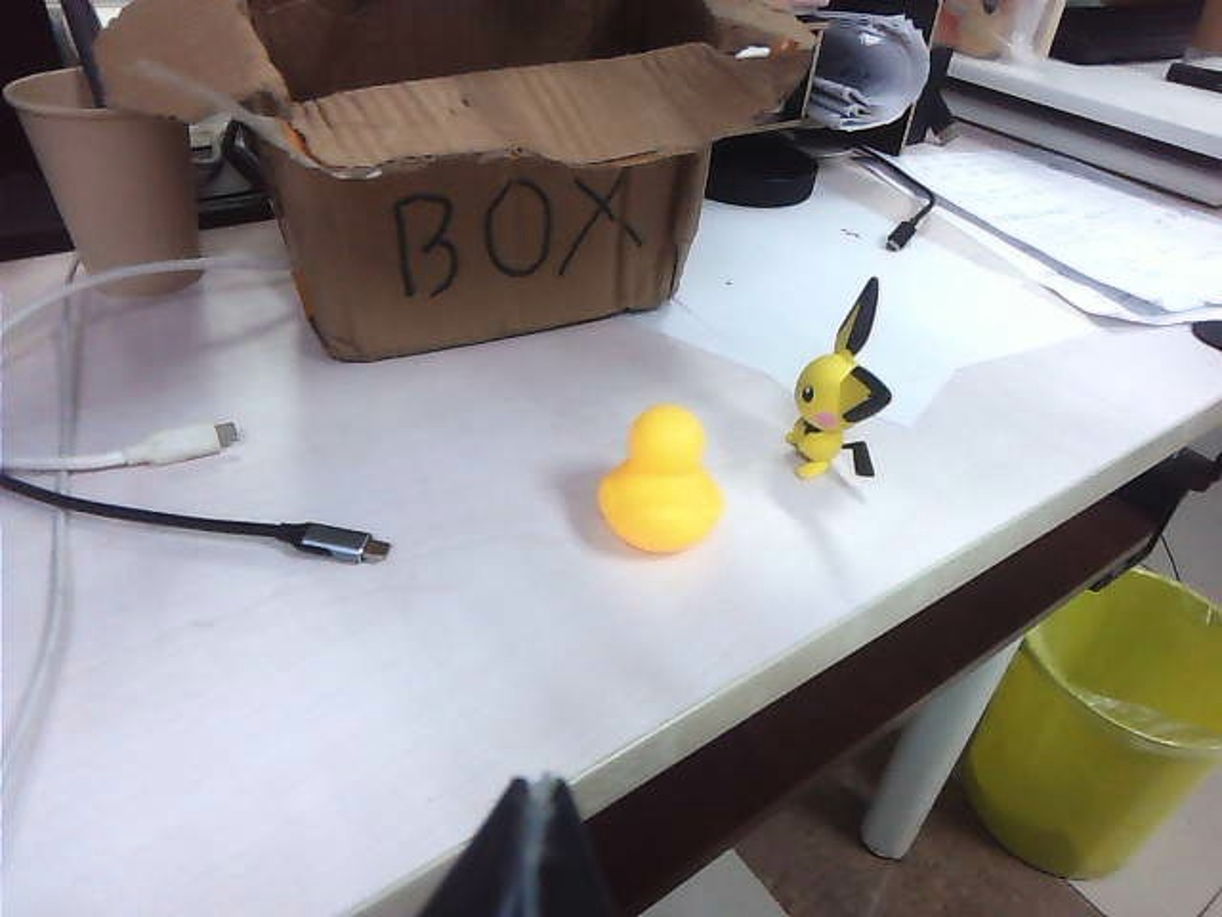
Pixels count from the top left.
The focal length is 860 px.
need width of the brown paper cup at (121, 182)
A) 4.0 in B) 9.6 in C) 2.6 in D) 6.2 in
C) 2.6 in
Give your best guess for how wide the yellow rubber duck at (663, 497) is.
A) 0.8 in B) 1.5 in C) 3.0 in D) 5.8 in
B) 1.5 in
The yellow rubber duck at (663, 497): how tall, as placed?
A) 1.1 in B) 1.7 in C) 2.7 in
B) 1.7 in
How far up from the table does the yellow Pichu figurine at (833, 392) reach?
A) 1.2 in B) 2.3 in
B) 2.3 in
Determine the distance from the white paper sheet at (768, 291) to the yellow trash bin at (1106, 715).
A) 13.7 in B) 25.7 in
B) 25.7 in
